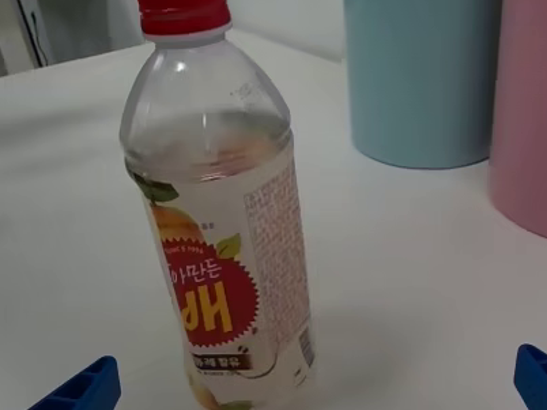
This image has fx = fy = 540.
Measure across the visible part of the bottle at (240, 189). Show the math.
Actual size ~ 6.1 cm
Endpoints: (144, 201), (296, 183)
Size in pixels = sqrt((296 - 144)**2 + (201 - 183)**2) = 153 px
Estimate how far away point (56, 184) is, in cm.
50.9
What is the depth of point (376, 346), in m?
0.306
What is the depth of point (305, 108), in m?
0.631
